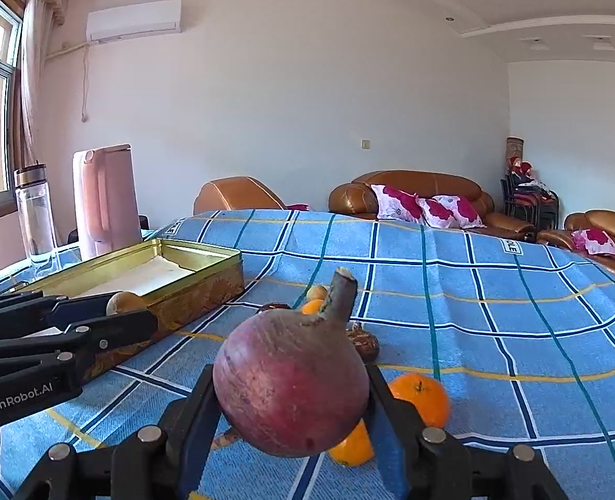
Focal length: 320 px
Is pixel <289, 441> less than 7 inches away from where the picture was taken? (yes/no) yes
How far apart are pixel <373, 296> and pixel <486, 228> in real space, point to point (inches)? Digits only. 115.8
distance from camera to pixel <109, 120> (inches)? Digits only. 82.0
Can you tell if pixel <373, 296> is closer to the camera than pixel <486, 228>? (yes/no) yes
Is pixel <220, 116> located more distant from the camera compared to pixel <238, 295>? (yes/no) yes
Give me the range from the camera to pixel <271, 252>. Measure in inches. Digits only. 20.4
